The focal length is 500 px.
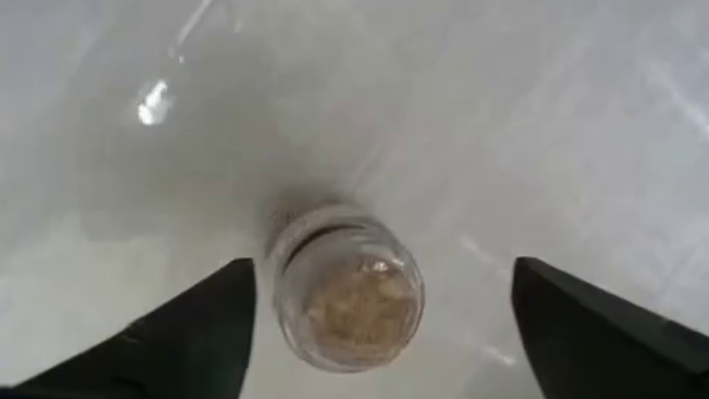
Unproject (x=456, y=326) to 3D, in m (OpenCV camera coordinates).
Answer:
(0.040, 0.050, 0.195)

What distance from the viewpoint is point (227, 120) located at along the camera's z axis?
15.9cm

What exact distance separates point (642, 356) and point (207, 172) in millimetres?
131

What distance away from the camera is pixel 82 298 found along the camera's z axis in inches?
6.25

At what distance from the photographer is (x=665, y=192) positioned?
0.208m

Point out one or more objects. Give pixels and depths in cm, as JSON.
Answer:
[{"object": "tan-topped jar", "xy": [347, 287], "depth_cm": 13.1}]

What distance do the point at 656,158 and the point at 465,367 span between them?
4.52 inches

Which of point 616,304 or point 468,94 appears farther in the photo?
point 468,94

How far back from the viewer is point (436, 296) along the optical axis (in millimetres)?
191

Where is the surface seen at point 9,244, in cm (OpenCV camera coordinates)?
(-10.6, 1.4, 15.0)

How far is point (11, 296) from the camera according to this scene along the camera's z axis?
153 millimetres

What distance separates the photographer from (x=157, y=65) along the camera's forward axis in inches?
5.92

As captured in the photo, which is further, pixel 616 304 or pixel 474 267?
pixel 474 267

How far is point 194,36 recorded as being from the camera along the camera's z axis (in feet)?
0.497

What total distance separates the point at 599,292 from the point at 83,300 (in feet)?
0.491

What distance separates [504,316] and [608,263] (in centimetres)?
5.1

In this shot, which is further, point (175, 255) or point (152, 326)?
point (175, 255)

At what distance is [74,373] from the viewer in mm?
60
